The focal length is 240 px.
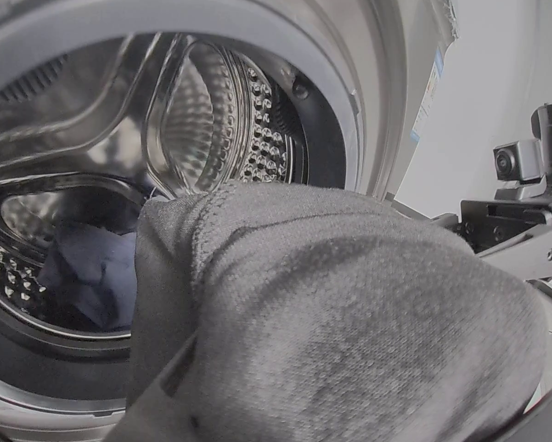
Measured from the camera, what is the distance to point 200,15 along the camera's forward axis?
57 mm

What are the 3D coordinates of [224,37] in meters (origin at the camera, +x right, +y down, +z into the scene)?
(-0.018, -0.067, 0.071)

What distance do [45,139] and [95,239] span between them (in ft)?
0.514

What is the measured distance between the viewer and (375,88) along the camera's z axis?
0.532ft

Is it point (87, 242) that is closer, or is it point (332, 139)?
point (332, 139)

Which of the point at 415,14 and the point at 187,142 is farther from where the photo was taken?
the point at 187,142

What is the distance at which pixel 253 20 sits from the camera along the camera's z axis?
0.229 feet

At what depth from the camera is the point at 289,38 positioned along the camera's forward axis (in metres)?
0.084

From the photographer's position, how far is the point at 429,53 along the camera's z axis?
187 millimetres

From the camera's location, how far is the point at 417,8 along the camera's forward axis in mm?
132

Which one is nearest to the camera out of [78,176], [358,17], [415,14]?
[358,17]

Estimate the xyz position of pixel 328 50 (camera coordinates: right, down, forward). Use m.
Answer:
(0.031, -0.090, 0.108)

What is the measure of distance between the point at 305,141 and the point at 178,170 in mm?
279

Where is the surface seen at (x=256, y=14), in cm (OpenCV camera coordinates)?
(-0.5, -7.7, 6.9)

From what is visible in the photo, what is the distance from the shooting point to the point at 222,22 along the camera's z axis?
63mm

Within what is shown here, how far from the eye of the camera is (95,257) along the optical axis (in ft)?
0.834

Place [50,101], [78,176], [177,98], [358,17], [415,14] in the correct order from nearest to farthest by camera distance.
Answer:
[358,17], [415,14], [50,101], [78,176], [177,98]

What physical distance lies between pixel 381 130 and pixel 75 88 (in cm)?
37.2

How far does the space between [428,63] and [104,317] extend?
1.507ft

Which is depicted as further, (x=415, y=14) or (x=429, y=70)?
(x=429, y=70)

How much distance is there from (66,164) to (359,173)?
381mm

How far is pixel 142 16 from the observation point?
0.047m

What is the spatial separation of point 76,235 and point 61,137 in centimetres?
13.8
